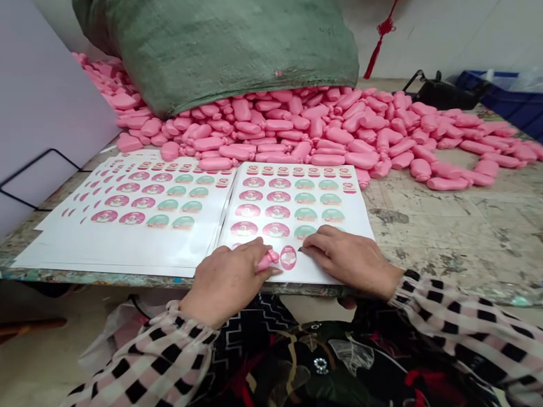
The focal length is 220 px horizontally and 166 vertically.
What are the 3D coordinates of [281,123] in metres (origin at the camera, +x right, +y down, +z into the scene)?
(0.025, -0.265, 0.550)

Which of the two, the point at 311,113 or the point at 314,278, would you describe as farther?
the point at 311,113

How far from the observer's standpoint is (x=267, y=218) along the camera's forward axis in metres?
0.39

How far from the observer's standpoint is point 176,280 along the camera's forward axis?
339 mm

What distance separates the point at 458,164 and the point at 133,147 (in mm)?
821

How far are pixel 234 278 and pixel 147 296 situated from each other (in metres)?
0.40

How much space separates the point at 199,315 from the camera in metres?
0.22

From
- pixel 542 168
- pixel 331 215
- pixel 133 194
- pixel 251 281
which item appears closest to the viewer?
pixel 251 281

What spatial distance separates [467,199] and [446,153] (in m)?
0.21

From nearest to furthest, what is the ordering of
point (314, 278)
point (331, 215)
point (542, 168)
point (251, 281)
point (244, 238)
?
1. point (251, 281)
2. point (314, 278)
3. point (244, 238)
4. point (331, 215)
5. point (542, 168)

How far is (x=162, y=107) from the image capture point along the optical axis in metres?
0.56

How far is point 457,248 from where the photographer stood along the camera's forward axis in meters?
0.38

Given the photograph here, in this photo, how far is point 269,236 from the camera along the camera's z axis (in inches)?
14.23

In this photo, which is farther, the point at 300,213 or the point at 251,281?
the point at 300,213

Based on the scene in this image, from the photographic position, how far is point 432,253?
0.37 m

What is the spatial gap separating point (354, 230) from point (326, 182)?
0.15m

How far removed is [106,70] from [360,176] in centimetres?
105.7

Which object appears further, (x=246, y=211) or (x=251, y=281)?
(x=246, y=211)

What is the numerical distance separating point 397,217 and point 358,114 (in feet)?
1.24

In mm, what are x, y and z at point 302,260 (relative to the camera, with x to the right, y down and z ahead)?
(46, 114, 333)

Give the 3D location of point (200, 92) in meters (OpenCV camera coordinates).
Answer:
(-0.167, -0.344, 0.514)

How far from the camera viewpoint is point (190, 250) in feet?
1.21

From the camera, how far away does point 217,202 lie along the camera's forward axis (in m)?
0.44
